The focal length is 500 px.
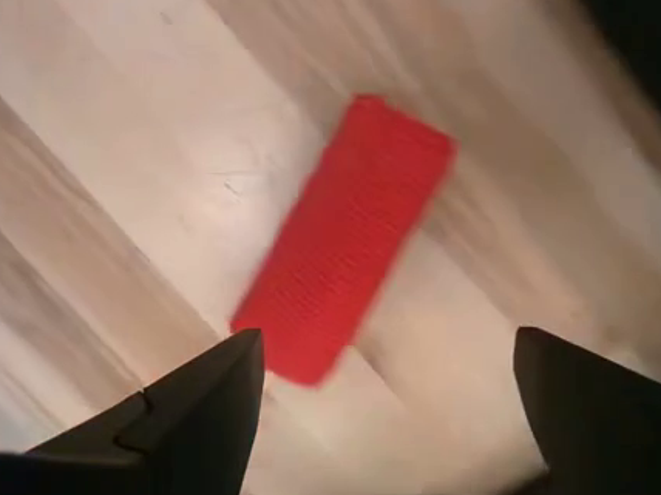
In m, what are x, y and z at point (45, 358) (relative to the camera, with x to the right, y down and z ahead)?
(-0.131, 0.051, 0.234)

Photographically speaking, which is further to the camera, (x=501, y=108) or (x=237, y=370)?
(x=501, y=108)

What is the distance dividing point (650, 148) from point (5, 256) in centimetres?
26.8

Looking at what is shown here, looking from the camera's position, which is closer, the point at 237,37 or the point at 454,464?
the point at 237,37

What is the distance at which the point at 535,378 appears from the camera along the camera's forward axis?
0.094 meters

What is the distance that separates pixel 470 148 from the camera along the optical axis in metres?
0.190

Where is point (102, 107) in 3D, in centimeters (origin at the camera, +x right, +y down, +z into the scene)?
(-9.0, -5.6, 20.3)

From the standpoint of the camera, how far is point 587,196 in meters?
0.188

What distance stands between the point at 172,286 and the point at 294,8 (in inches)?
4.82

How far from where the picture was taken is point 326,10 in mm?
184

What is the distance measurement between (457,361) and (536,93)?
112mm

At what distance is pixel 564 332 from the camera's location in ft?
0.663

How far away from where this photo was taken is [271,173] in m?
0.201

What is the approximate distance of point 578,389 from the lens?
79mm

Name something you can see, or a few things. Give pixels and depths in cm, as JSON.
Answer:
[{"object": "red cylinder", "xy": [343, 239], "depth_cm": 16.7}]

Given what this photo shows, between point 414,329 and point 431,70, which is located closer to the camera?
point 431,70

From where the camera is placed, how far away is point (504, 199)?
0.192 metres

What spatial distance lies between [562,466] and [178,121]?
17.7 centimetres
